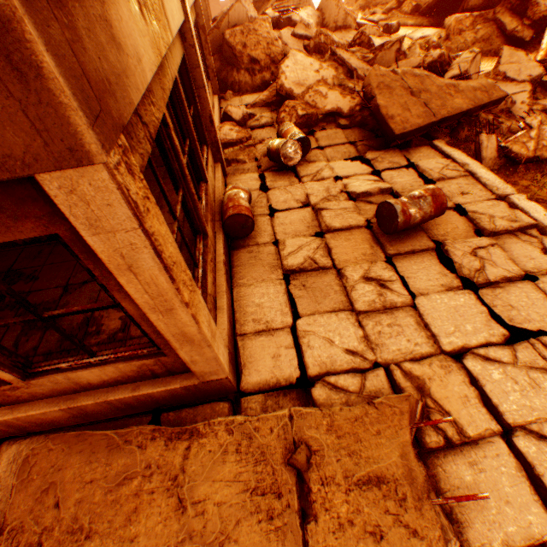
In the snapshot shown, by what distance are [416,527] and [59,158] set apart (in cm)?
308

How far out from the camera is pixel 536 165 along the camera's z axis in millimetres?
5973

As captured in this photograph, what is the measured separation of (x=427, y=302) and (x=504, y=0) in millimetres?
17215

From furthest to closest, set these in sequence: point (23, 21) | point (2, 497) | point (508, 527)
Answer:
point (2, 497), point (508, 527), point (23, 21)

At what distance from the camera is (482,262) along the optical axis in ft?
13.1

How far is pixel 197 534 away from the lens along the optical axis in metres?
2.05

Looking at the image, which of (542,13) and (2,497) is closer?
(2,497)

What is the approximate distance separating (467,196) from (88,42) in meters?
5.96

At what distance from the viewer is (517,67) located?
8.69 m

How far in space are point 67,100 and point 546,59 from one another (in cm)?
1409

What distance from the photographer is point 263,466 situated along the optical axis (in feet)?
7.57

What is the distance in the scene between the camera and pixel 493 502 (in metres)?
2.43

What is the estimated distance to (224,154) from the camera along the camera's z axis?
23.8 feet

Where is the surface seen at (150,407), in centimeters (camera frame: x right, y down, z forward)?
(-146, 160, 326)

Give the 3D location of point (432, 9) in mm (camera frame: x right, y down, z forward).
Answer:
(9193, -15207, 15773)

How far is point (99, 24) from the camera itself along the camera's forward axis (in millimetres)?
1306

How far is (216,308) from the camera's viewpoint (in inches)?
139

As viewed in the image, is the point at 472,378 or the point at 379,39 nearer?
the point at 472,378

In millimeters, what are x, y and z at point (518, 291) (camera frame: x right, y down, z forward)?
(3336, 250, 3727)

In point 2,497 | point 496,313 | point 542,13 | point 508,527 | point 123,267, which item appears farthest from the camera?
point 542,13

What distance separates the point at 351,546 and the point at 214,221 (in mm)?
4156

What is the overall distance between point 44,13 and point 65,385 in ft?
10.2

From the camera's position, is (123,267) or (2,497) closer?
(123,267)
